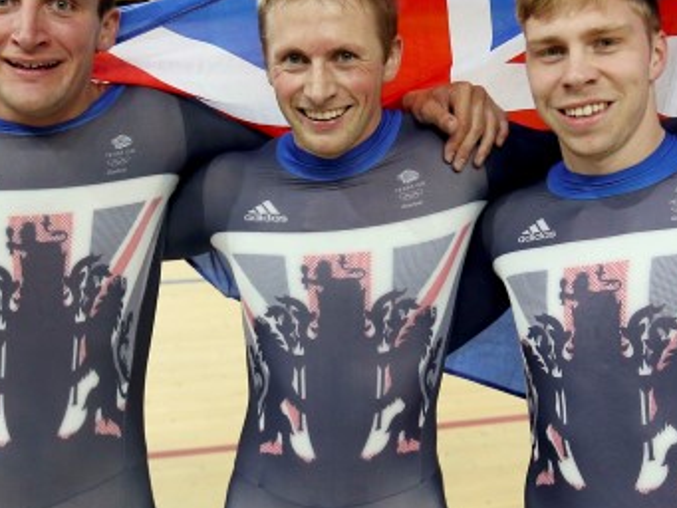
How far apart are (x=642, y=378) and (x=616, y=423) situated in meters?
0.10

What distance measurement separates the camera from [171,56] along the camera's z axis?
3.19m

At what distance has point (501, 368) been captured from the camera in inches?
127

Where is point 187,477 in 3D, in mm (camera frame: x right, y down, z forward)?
(-598, 887, 4911)

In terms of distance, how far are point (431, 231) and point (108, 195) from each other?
2.26 ft

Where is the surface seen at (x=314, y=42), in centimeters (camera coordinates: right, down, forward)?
(-5, -43, 249)

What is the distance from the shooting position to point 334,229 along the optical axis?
101 inches

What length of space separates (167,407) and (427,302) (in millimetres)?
3201

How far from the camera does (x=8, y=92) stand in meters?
2.53

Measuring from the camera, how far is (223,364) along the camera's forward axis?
20.0 feet

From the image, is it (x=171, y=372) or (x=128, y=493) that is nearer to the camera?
(x=128, y=493)

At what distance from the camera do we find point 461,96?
2.70 metres

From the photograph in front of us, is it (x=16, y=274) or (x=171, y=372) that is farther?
(x=171, y=372)

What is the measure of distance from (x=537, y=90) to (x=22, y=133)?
1091 mm

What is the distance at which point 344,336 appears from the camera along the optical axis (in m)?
2.55

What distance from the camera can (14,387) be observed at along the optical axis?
2.57m

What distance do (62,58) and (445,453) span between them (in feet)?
9.69

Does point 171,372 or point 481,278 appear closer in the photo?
point 481,278

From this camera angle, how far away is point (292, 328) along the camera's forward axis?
8.45 ft

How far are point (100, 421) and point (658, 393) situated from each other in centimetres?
115

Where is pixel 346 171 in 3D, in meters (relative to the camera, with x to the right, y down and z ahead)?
(0.02, -0.18, 2.62)
